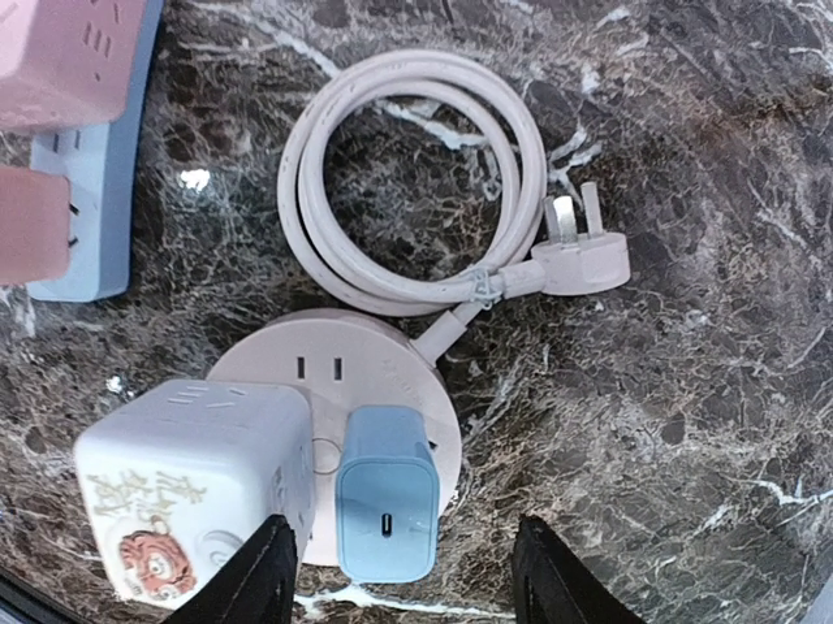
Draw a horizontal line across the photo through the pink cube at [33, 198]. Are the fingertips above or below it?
below

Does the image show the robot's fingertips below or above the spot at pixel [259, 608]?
above

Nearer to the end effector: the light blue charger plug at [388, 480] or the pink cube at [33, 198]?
the light blue charger plug

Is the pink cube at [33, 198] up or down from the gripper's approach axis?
up

